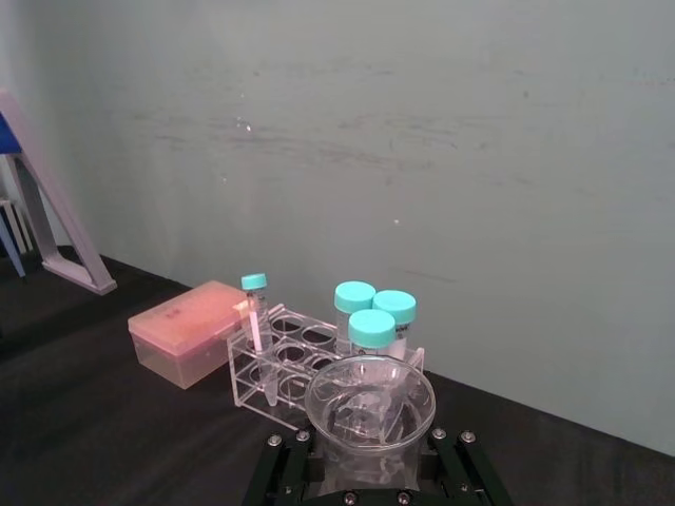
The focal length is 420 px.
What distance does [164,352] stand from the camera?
0.402m

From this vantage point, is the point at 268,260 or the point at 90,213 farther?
the point at 90,213

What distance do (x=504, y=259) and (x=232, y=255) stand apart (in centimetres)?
59.7

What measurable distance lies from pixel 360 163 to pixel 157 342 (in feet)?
1.439

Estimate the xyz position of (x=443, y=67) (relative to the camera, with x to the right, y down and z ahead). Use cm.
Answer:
(15.1, -26.3, 58.4)

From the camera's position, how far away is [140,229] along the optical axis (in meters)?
1.126

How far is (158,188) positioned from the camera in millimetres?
1022

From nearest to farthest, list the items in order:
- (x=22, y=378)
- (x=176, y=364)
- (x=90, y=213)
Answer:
1. (x=176, y=364)
2. (x=22, y=378)
3. (x=90, y=213)

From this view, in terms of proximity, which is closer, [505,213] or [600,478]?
[600,478]

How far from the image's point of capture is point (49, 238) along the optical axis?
64.9cm

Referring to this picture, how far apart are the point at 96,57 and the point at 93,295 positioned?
0.693 meters

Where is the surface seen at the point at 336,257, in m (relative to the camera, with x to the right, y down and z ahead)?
(0.000, 0.007, 0.800)

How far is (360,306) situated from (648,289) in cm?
45.2

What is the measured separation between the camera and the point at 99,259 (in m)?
0.580

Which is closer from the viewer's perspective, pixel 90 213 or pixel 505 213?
pixel 505 213

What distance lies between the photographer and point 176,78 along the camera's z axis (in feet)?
2.823

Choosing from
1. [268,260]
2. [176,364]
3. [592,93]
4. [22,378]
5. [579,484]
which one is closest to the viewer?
[579,484]

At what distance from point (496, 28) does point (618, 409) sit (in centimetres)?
57.6

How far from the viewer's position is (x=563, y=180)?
0.554 metres

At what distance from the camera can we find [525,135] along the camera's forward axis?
55.9 centimetres

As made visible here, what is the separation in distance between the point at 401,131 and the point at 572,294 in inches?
13.82

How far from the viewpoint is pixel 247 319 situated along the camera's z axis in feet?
1.491

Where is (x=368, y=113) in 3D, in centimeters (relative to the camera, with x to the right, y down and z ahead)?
(5.1, -22.6, 66.6)
